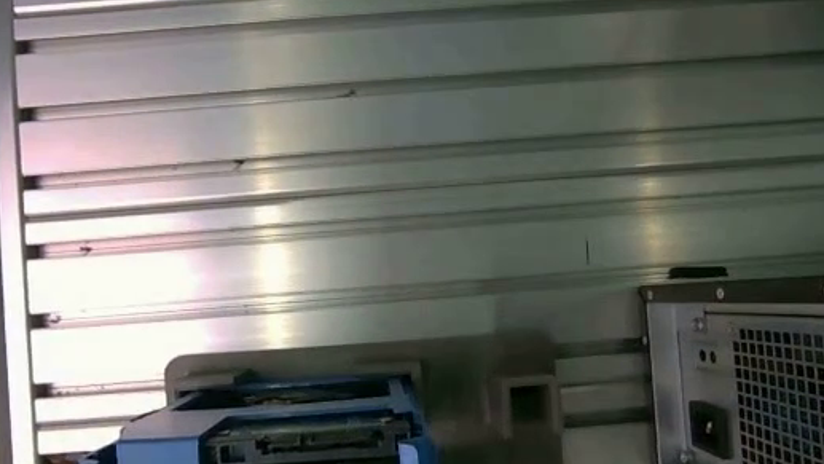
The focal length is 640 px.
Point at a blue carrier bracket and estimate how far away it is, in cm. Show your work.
Location: (319, 424)
Endpoints: (87, 455), (424, 422)
Apparent size = √((424 − 87)² + (455 − 422)²) = 339 px
Physical size ≈ 11.1 cm
Distance from the camera = focal length × physical size ÷ apparent size = 640 × 11.1 ÷ 339 = 21.0 cm
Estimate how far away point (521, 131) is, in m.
0.37
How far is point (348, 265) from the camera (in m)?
0.36
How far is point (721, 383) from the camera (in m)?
0.31
